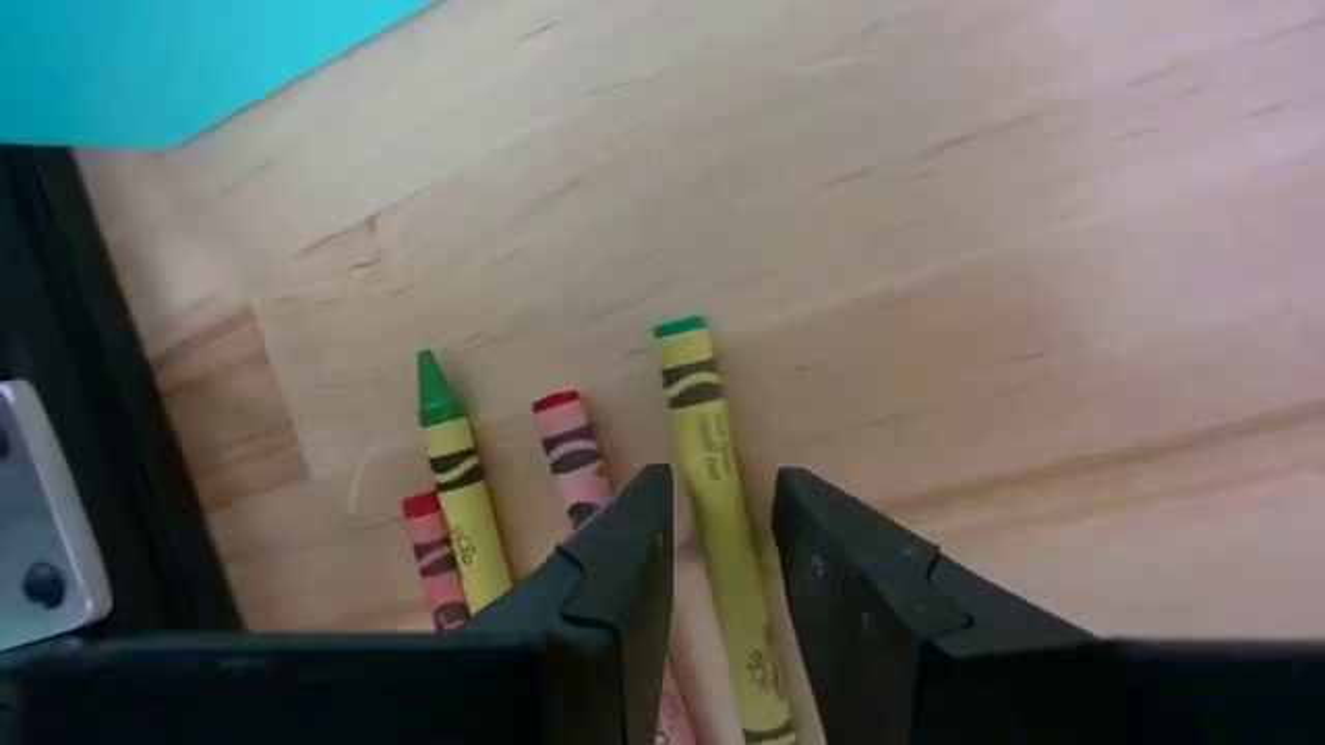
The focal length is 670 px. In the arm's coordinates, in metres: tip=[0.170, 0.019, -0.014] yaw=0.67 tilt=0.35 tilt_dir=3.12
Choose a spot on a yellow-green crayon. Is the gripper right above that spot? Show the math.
Yellow-green crayon: at (692, 381)
Spot straight below the gripper: (730, 495)
Offset right in the picture ~ -0.006 m
Offset up in the picture ~ 0.019 m
Picture right, in the arm's axes = (cos(yaw), sin(yaw)) = (cos(0.67), sin(0.67)) = (0.784, 0.621)
Picture up, in the arm's axes = (-sin(yaw), cos(yaw)) = (-0.621, 0.784)
Move = offset right * picture right + offset up * picture up = -0.006 * (0.784, 0.621) + 0.019 * (-0.621, 0.784) = (-0.017, 0.011) m
New position = tip + move = (0.170, 0.019) + (-0.017, 0.011) = (0.153, 0.030) m
Distance to move = sqrt((-0.017)**2 + 0.011**2) = 0.02025 m
Lined up (within 0.02 m)? 0.02025 >= 0.02, so no
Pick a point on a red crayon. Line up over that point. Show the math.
Red crayon: at (425, 524)
Spot straight below the gripper: (730, 495)
Offset right in the picture ~ -0.057 m
Offset up in the picture ~ -0.009 m
Picture right, in the arm's axes = (cos(yaw), sin(yaw)) = (cos(0.67), sin(0.67)) = (0.784, 0.621)
Picture up, in the arm's axes = (-sin(yaw), cos(yaw)) = (-0.621, 0.784)
Move = offset right * picture right + offset up * picture up = -0.057 * (0.784, 0.621) + (-0.009) * (-0.621, 0.784) = (-0.039, -0.042) m
New position = tip + move = (0.170, 0.019) + (-0.039, -0.042) = (0.131, -0.023) m
Distance to move = sqrt((-0.039)**2 + (-0.042)**2) = 0.057 m
Already lined up (within 0.02 m)? 0.057 >= 0.02, so no
